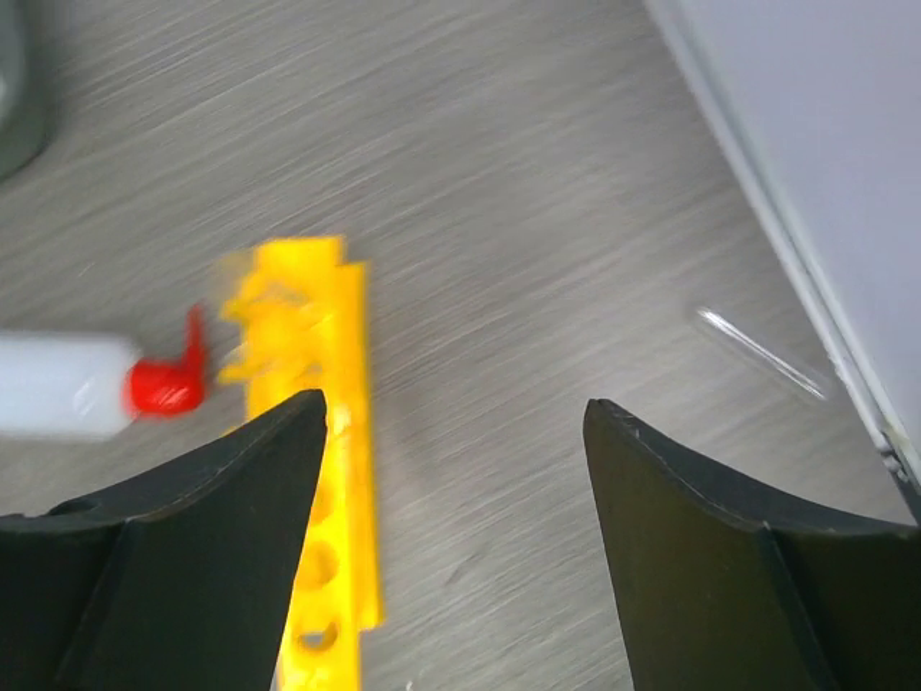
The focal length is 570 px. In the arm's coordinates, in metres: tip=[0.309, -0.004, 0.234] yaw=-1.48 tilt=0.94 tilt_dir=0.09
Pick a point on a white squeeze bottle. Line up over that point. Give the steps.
White squeeze bottle: at (68, 385)
Spot straight below the gripper: (456, 394)
Offset right in the picture ≈ -0.218 m
Offset up in the picture ≈ 0.005 m
Picture right, in the arm's axes = (cos(yaw), sin(yaw)) = (cos(-1.48), sin(-1.48)) = (0.091, -0.996)
Picture up, in the arm's axes = (-sin(yaw), cos(yaw)) = (0.996, 0.091)
Move = offset right × picture right + offset up × picture up = -0.218 × (0.091, -0.996) + 0.005 × (0.996, 0.091) = (-0.015, 0.218) m
Goal = tip + move = (0.309, -0.004) + (-0.015, 0.218) = (0.294, 0.214) m
Length of the move = √((-0.015)² + 0.218²) = 0.219 m
Lined up already (within 0.02 m)? 0.219 ≥ 0.02, so no
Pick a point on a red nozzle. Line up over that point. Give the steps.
Red nozzle: at (164, 389)
Spot straight below the gripper: (456, 394)
Offset right in the picture ≈ -0.166 m
Offset up in the picture ≈ 0.003 m
Picture right, in the arm's axes = (cos(yaw), sin(yaw)) = (cos(-1.48), sin(-1.48)) = (0.091, -0.996)
Picture up, in the arm's axes = (-sin(yaw), cos(yaw)) = (0.996, 0.091)
Move = offset right × picture right + offset up × picture up = -0.166 × (0.091, -0.996) + 0.003 × (0.996, 0.091) = (-0.012, 0.166) m
Goal = tip + move = (0.309, -0.004) + (-0.012, 0.166) = (0.297, 0.162) m
Length of the move = √((-0.012)² + 0.166²) = 0.166 m
Lined up already (within 0.02 m)? 0.166 ≥ 0.02, so no
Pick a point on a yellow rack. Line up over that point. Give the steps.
Yellow rack: at (295, 303)
Spot straight below the gripper: (456, 394)
Offset right in the picture ≈ -0.080 m
Offset up in the picture ≈ 0.047 m
Picture right, in the arm's axes = (cos(yaw), sin(yaw)) = (cos(-1.48), sin(-1.48)) = (0.091, -0.996)
Picture up, in the arm's axes = (-sin(yaw), cos(yaw)) = (0.996, 0.091)
Move = offset right × picture right + offset up × picture up = -0.080 × (0.091, -0.996) + 0.047 × (0.996, 0.091) = (0.040, 0.084) m
Goal = tip + move = (0.309, -0.004) + (0.040, 0.084) = (0.349, 0.080) m
Length of the move = √(0.040² + 0.084²) = 0.093 m
Lined up already (within 0.02 m)? 0.093 ≥ 0.02, so no
